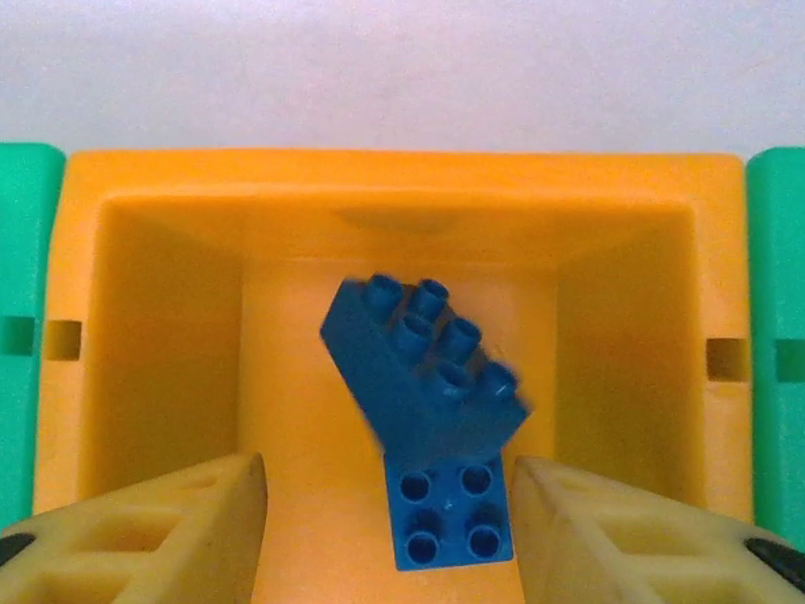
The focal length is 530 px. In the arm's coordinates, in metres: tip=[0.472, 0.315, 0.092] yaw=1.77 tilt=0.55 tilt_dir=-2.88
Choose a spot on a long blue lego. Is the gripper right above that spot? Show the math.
Long blue lego: at (419, 366)
Where the gripper would land: (392, 453)
Error right in the image ≈ 0.005 m
Error up in the image ≈ 0.019 m
Image right, in the arm's axes = (cos(yaw), sin(yaw)) = (cos(1.77), sin(1.77)) = (-0.198, 0.980)
Image up, in the arm's axes = (-sin(yaw), cos(yaw)) = (-0.980, -0.198)
Move = error right * image right + error up * image up = 0.005 * (-0.198, 0.980) + 0.019 * (-0.980, -0.198) = (-0.020, 0.001) m
Goal = tip + move = (0.472, 0.315) + (-0.020, 0.001) = (0.452, 0.316) m
Distance to move = sqrt((-0.020)^2 + 0.001^2) = 0.02002 m
Lined up (within 0.02 m)? 0.02002 >= 0.02, so no
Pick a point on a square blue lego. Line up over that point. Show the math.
Square blue lego: at (450, 512)
Where the gripper would land: (392, 453)
Error right in the image ≈ 0.013 m
Error up in the image ≈ -0.019 m
Image right, in the arm's axes = (cos(yaw), sin(yaw)) = (cos(1.77), sin(1.77)) = (-0.198, 0.980)
Image up, in the arm's axes = (-sin(yaw), cos(yaw)) = (-0.980, -0.198)
Move = error right * image right + error up * image up = 0.013 * (-0.198, 0.980) + (-0.019) * (-0.980, -0.198) = (0.016, 0.017) m
Goal = tip + move = (0.472, 0.315) + (0.016, 0.017) = (0.488, 0.332) m
Distance to move = sqrt(0.016^2 + 0.017^2) = 0.023 m
Already lined up (within 0.02 m)? 0.023 >= 0.02, so no
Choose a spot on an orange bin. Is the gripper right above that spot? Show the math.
Orange bin: at (399, 183)
Where the gripper would land: (392, 453)
Error right in the image ≈ 0.001 m
Error up in the image ≈ 0.052 m
Image right, in the arm's axes = (cos(yaw), sin(yaw)) = (cos(1.77), sin(1.77)) = (-0.198, 0.980)
Image up, in the arm's axes = (-sin(yaw), cos(yaw)) = (-0.980, -0.198)
Move = error right * image right + error up * image up = 0.001 * (-0.198, 0.980) + 0.052 * (-0.980, -0.198) = (-0.051, -0.009) m
Goal = tip + move = (0.472, 0.315) + (-0.051, -0.009) = (0.421, 0.306) m
Distance to move = sqrt((-0.051)^2 + (-0.009)^2) = 0.052 m
Lined up (within 0.02 m)? 0.052 >= 0.02, so no
